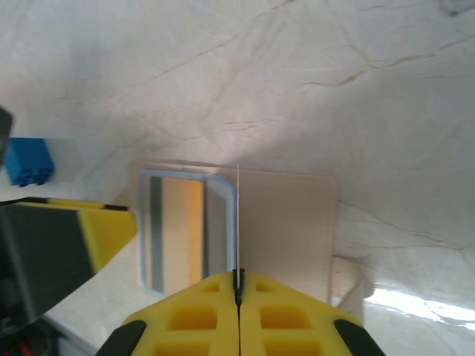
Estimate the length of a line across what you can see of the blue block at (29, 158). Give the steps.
True size ≈ 4.7 cm
Endpoints: (29, 138), (29, 183)
Apparent size = 183 - 138 = 45 px
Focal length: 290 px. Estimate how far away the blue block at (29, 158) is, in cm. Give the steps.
Depth = focal length · true size / apparent size = 290 · 4.7 / 45 = 30.3 cm
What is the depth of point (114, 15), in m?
0.231
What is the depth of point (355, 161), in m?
0.142
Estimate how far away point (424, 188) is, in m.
0.127
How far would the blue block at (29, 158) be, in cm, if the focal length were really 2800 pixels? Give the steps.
Depth = focal length · true size / apparent size = 2800 · 4.7 / 45 = 292.4 cm
